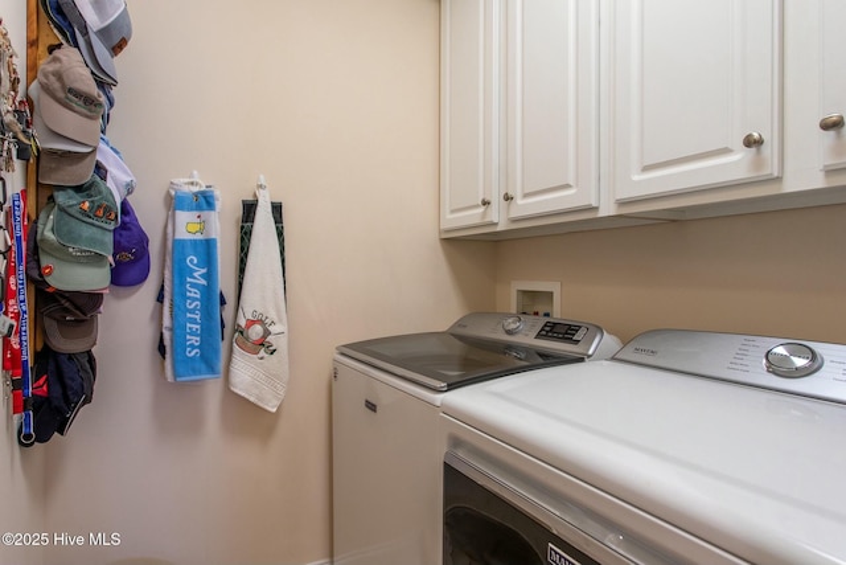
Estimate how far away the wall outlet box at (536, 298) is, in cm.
172.8
